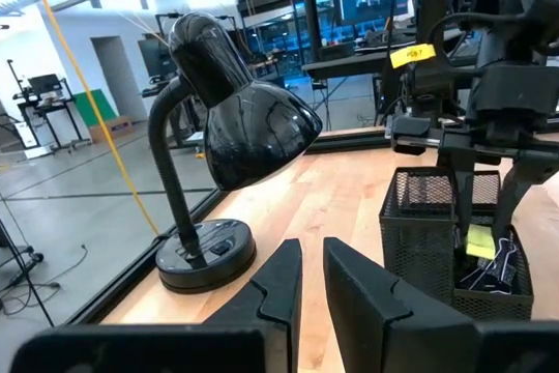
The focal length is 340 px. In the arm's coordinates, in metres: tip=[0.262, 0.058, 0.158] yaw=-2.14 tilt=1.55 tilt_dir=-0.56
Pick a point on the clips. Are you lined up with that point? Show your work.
Clips: at (494, 271)
Going straight down, the gripper lands: below the picture
Offset right in the picture ~ 0.145 m
Offset up in the picture ~ 0.135 m
Picture right, in the arm's axes = (cos(yaw), sin(yaw)) = (cos(-2.14), sin(-2.14)) = (-0.539, -0.842)
Picture up, in the arm's axes = (-sin(yaw), cos(yaw)) = (0.842, -0.539)
Move = offset right * picture right + offset up * picture up = 0.145 * (-0.539, -0.842) + 0.135 * (0.842, -0.539) = (0.036, -0.195) m
Target = tip + move = (0.262, 0.058) + (0.036, -0.195) = (0.298, -0.137) m
Length of the move = sqrt(0.036**2 + (-0.195)**2) = 0.198 m
Lined up (within 0.02 m)? 0.198 >= 0.02, so no
